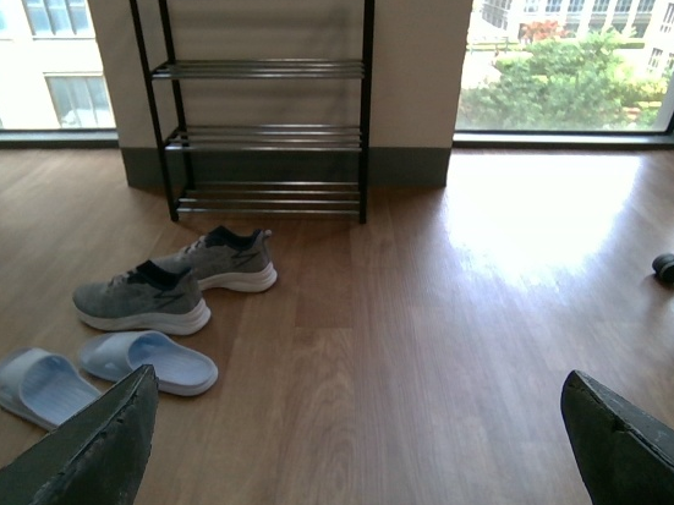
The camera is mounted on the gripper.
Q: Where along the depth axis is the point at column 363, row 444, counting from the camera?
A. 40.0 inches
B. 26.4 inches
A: B. 26.4 inches
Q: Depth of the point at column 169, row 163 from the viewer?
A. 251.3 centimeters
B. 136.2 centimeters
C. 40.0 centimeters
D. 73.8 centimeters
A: B. 136.2 centimeters
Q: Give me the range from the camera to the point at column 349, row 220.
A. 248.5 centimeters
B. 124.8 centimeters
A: B. 124.8 centimeters
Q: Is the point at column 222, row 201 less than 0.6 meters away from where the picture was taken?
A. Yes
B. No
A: B. No
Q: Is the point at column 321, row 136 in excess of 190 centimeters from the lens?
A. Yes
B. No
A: B. No
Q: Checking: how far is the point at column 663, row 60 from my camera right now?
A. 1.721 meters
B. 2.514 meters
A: A. 1.721 meters
